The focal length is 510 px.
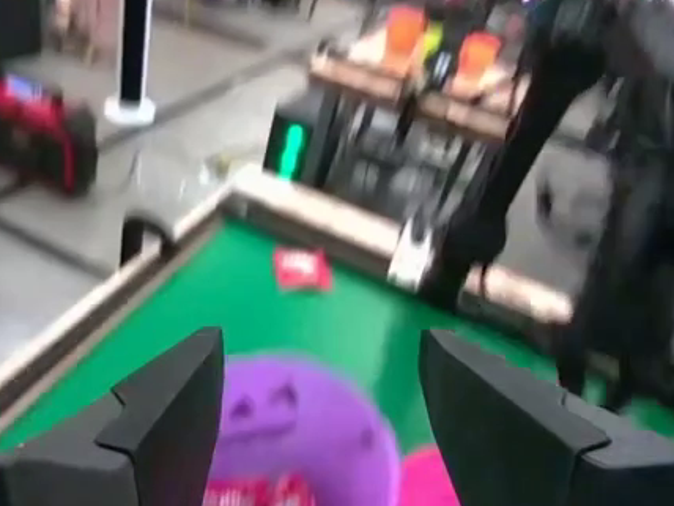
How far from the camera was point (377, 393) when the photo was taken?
62.6cm

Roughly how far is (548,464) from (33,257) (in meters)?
2.126

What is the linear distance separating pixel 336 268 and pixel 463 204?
21.1 centimetres

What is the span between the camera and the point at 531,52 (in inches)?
23.40

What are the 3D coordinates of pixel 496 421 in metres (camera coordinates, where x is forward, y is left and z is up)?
(0.078, -0.023, -0.025)

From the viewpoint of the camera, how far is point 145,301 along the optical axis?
24.97 inches

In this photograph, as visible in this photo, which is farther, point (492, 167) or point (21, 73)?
point (21, 73)

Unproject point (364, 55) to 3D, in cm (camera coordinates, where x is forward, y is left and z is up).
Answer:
(199.2, -9.9, 75.4)

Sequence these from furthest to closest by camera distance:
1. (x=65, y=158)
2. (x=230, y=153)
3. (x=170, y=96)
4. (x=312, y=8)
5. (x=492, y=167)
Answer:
(x=312, y=8), (x=170, y=96), (x=230, y=153), (x=65, y=158), (x=492, y=167)

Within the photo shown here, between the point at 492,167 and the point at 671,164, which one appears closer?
the point at 671,164

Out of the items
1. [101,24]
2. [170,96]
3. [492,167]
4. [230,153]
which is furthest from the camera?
[101,24]

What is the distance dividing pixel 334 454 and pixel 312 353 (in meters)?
0.197

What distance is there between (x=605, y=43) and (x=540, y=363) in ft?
1.430

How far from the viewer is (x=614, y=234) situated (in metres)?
0.382

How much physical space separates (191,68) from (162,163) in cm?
156.9

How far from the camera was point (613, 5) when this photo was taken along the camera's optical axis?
49.6cm

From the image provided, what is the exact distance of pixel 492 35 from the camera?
2.165 m

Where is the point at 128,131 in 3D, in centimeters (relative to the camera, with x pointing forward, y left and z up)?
(283.7, 120.4, 70.0)

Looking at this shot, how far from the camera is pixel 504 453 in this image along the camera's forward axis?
0.251 feet

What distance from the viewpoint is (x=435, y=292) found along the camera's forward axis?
0.797 metres

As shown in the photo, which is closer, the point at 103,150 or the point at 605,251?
the point at 605,251

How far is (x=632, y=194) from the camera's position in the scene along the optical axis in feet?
1.218

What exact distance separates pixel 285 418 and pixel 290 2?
6.007 m
